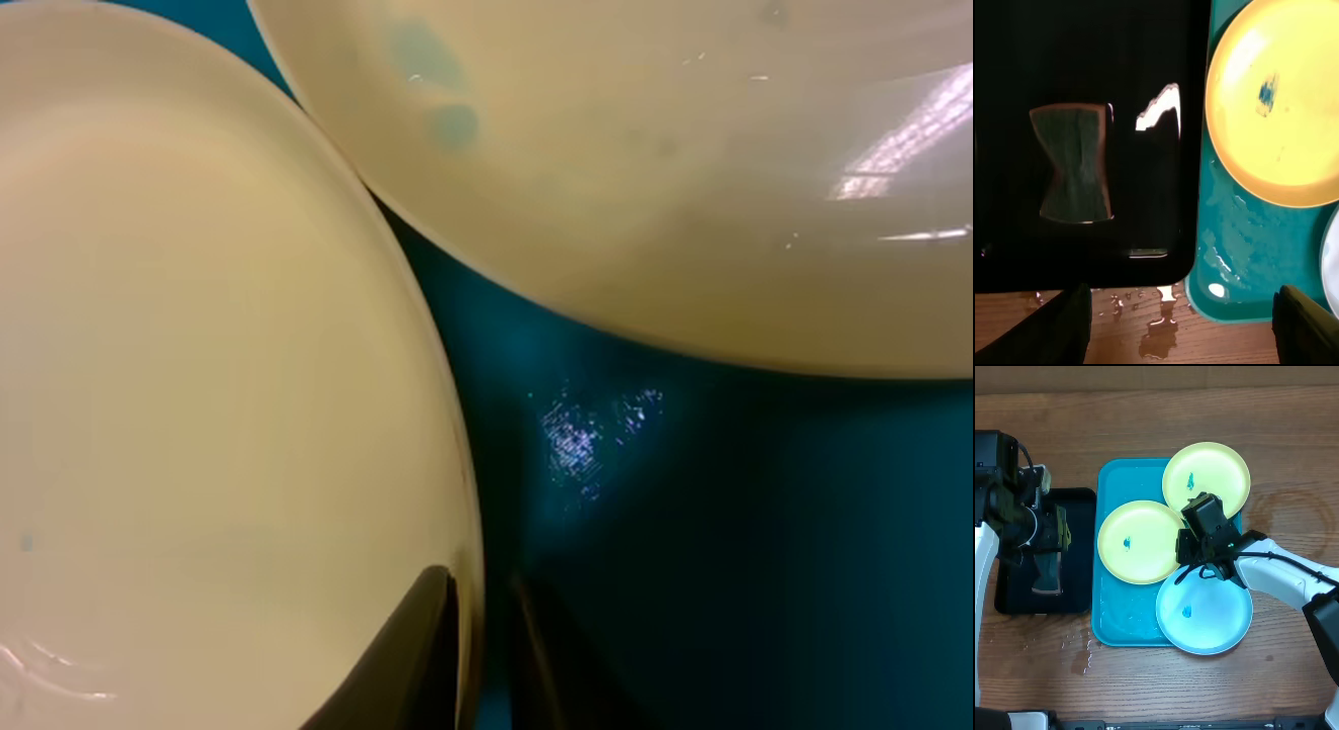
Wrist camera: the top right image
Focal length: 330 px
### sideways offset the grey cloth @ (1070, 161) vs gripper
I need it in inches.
3.4 inches to the left

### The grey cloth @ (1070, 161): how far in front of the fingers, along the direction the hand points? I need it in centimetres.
around 15.7 centimetres

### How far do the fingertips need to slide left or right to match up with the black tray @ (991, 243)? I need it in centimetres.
16.2 centimetres to the left

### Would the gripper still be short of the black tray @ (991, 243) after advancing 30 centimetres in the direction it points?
no

